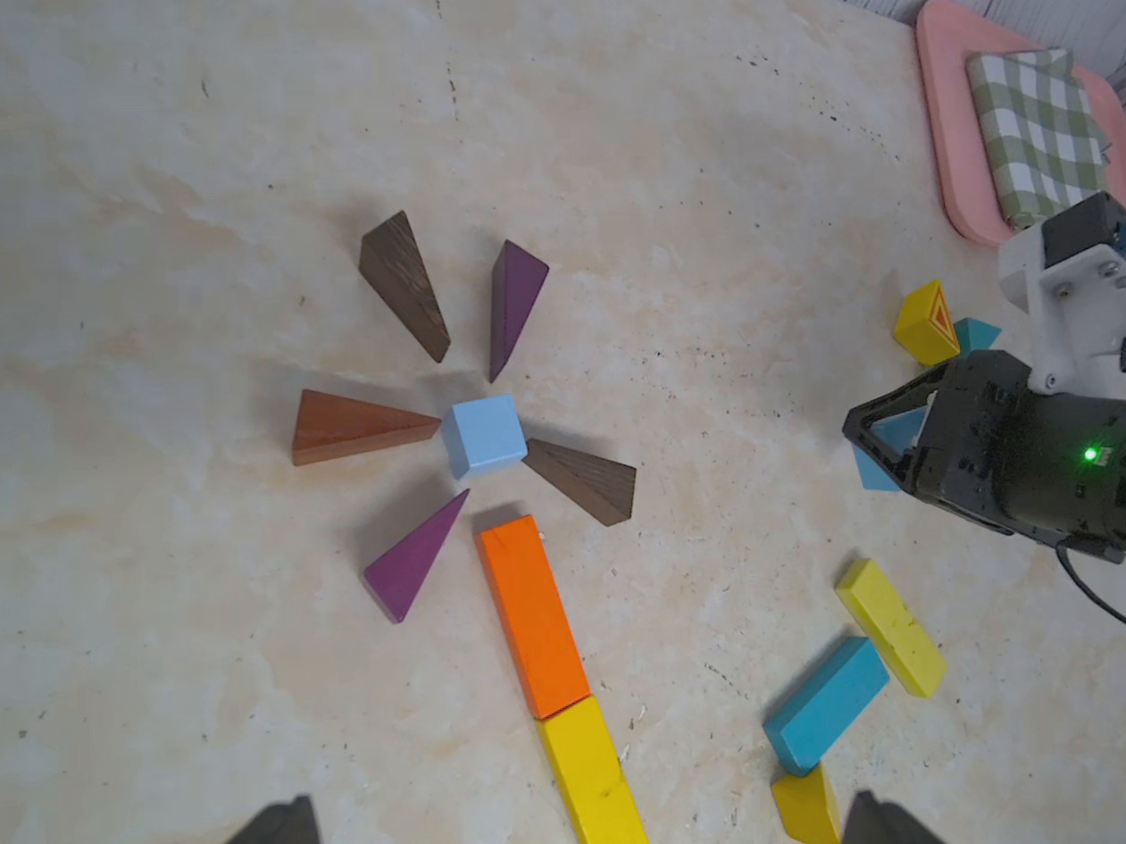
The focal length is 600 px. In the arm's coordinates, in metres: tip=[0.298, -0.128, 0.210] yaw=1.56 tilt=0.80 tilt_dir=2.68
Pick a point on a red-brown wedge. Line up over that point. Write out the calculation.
Red-brown wedge: at (354, 427)
Where the gripper would land: (388, 702)
Gap right in the picture ≈ -0.024 m
Gap up in the picture ≈ 0.109 m
Picture right, in the arm's axes = (cos(yaw), sin(yaw)) = (cos(1.56), sin(1.56)) = (0.011, 1.000)
Picture up, in the arm's axes = (-sin(yaw), cos(yaw)) = (-1.000, 0.011)
Move = gap right × picture right + gap up × picture up = -0.024 × (0.011, 1.000) + 0.109 × (-1.000, 0.011) = (-0.109, -0.023) m
Target = tip + move = (0.298, -0.128) + (-0.109, -0.023) = (0.189, -0.151) m
Distance to move = √((-0.109)² + (-0.023)²) = 0.111 m
Lined up already (within 0.02 m)? 0.111 ≥ 0.02, so no
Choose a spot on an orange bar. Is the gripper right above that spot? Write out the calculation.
Orange bar: at (533, 615)
Where the gripper would land: (388, 702)
Gap right in the picture ≈ 0.064 m
Gap up in the picture ≈ 0.036 m
Picture right, in the arm's axes = (cos(yaw), sin(yaw)) = (cos(1.56), sin(1.56)) = (0.011, 1.000)
Picture up, in the arm's axes = (-sin(yaw), cos(yaw)) = (-1.000, 0.011)
Move = gap right × picture right + gap up × picture up = 0.064 × (0.011, 1.000) + 0.036 × (-1.000, 0.011) = (-0.035, 0.064) m
Target = tip + move = (0.298, -0.128) + (-0.035, 0.064) = (0.263, -0.064) m
Distance to move = √((-0.035)² + 0.064²) = 0.073 m
Lined up (within 0.02 m)? 0.073 ≥ 0.02, so no
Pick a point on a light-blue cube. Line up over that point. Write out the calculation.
Light-blue cube: at (484, 436)
Where the gripper would land: (388, 702)
Gap right in the picture ≈ 0.033 m
Gap up in the picture ≈ 0.111 m
Picture right, in the arm's axes = (cos(yaw), sin(yaw)) = (cos(1.56), sin(1.56)) = (0.011, 1.000)
Picture up, in the arm's axes = (-sin(yaw), cos(yaw)) = (-1.000, 0.011)
Move = gap right × picture right + gap up × picture up = 0.033 × (0.011, 1.000) + 0.111 × (-1.000, 0.011) = (-0.111, 0.034) m
Target = tip + move = (0.298, -0.128) + (-0.111, 0.034) = (0.187, -0.094) m
Distance to move = √((-0.111)² + 0.034²) = 0.116 m
Lined up already (within 0.02 m)? 0.116 ≥ 0.02, so no
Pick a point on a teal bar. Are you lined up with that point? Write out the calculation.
Teal bar: at (826, 706)
Where the gripper would land: (388, 702)
Gap right in the picture ≈ 0.242 m
Gap up in the picture ≈ -0.010 m
Picture right, in the arm's axes = (cos(yaw), sin(yaw)) = (cos(1.56), sin(1.56)) = (0.011, 1.000)
Picture up, in the arm's axes = (-sin(yaw), cos(yaw)) = (-1.000, 0.011)
Move = gap right × picture right + gap up × picture up = 0.242 × (0.011, 1.000) + (-0.010) × (-1.000, 0.011) = (0.013, 0.242) m
Target = tip + move = (0.298, -0.128) + (0.013, 0.242) = (0.311, 0.114) m
Distance to move = √(0.013² + 0.242²) = 0.242 m
Lined up (within 0.02 m)? 0.242 ≥ 0.02, so no
